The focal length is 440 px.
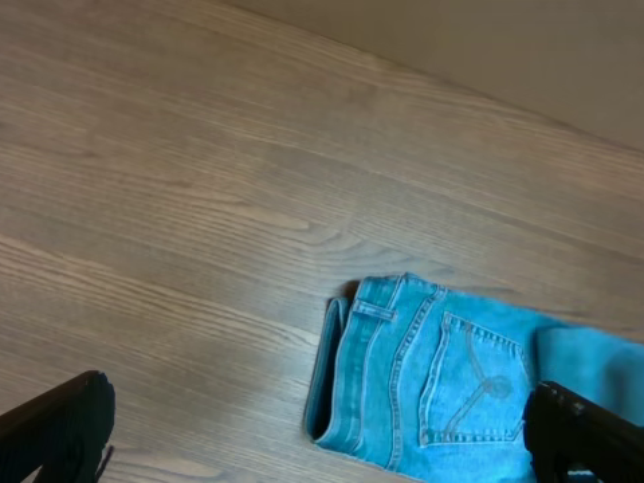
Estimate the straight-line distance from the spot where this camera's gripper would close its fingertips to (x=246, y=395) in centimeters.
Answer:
40.6

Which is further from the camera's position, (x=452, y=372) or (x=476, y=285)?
(x=476, y=285)

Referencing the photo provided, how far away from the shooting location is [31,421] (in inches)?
2.76

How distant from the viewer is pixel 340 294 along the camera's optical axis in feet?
1.677

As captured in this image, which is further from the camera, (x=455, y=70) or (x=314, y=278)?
(x=455, y=70)

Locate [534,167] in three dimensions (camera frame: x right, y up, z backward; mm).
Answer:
(290, 101, -592)

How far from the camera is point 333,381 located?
47.2 cm

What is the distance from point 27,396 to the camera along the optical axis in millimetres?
438

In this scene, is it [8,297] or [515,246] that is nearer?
[8,297]

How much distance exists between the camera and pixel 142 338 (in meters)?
0.467

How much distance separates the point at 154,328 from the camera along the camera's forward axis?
0.471 metres

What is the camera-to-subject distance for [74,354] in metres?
0.453

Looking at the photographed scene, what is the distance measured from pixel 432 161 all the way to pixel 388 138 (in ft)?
0.214

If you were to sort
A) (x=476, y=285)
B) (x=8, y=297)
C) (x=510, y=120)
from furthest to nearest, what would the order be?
(x=510, y=120)
(x=476, y=285)
(x=8, y=297)

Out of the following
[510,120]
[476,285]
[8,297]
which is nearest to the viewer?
[8,297]

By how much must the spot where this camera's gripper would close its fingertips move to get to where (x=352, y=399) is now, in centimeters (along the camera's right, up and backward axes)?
(3.3, -13.6, -37.3)

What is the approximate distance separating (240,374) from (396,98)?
400 mm

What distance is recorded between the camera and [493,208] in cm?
56.8

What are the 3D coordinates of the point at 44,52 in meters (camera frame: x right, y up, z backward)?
(-0.335, 0.228, -0.523)

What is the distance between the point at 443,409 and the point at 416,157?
1.010 feet

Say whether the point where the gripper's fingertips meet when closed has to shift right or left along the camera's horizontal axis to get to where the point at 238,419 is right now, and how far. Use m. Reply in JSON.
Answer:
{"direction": "left", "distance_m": 0.089}

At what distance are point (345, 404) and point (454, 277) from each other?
20.3 centimetres

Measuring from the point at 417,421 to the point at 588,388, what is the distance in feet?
0.668

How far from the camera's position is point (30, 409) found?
2.87 inches

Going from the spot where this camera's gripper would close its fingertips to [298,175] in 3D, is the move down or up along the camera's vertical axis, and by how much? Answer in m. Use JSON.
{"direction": "up", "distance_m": 0.115}

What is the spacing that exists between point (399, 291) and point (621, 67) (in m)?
0.357

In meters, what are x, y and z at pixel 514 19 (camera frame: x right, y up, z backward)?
(0.208, 0.240, -0.467)
